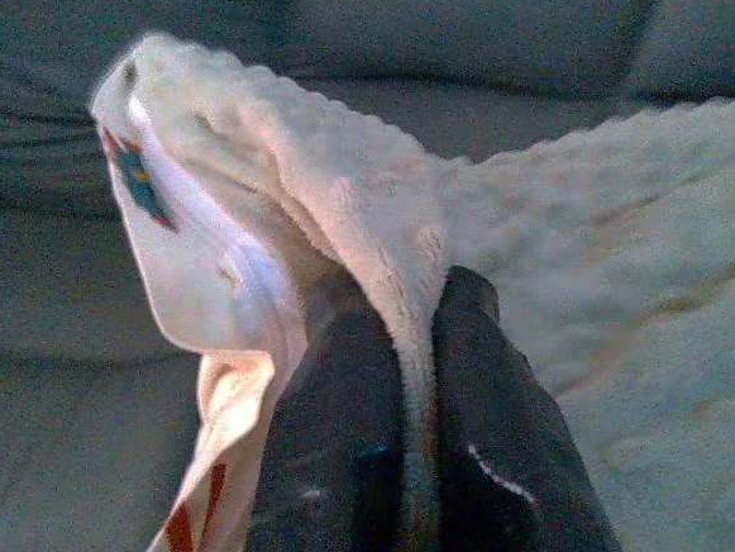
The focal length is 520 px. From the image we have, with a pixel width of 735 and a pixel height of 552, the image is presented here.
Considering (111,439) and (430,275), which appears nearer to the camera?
(430,275)

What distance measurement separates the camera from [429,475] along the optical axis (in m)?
0.06

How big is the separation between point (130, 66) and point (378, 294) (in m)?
0.12

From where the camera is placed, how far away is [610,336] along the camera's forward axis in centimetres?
10.0

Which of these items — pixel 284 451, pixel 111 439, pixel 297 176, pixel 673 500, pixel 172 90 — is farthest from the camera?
pixel 111 439

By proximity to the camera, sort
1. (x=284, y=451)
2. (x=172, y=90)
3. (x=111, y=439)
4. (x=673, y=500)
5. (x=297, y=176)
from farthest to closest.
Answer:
1. (x=111, y=439)
2. (x=172, y=90)
3. (x=297, y=176)
4. (x=673, y=500)
5. (x=284, y=451)

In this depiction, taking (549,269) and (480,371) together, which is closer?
(480,371)

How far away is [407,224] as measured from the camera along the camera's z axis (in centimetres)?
9.4

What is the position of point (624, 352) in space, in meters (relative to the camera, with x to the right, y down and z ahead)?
(0.048, 0.014, 0.096)

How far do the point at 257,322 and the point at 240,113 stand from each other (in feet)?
0.17

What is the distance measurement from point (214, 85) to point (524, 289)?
9.0cm

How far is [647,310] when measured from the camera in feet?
0.34

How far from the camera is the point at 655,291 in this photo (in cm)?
10.7

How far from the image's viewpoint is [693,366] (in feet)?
0.30

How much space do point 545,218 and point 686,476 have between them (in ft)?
0.21

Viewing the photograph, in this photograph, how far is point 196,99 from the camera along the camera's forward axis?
127 millimetres

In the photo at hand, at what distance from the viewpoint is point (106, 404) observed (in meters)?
0.47

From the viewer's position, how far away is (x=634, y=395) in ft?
0.29

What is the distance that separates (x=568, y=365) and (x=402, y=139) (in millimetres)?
66

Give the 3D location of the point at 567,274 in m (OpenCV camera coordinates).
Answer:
(0.044, 0.000, 0.113)

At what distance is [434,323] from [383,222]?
2.4cm

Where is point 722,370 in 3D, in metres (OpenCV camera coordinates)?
(0.064, 0.017, 0.092)

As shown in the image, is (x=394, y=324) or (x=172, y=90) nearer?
(x=394, y=324)
